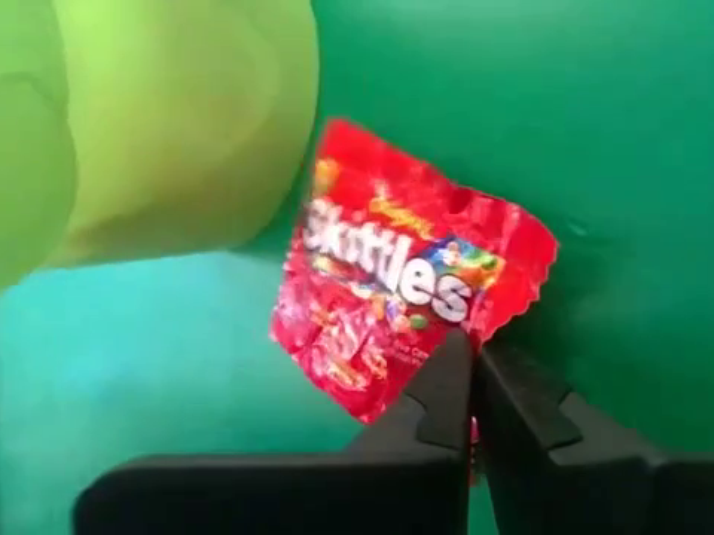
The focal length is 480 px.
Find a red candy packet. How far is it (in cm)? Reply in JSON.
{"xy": [420, 257], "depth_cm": 11.4}
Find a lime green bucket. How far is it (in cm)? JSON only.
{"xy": [133, 103], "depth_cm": 10.3}
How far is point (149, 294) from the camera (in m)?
0.231
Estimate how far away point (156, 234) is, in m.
0.131
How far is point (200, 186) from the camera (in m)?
0.129
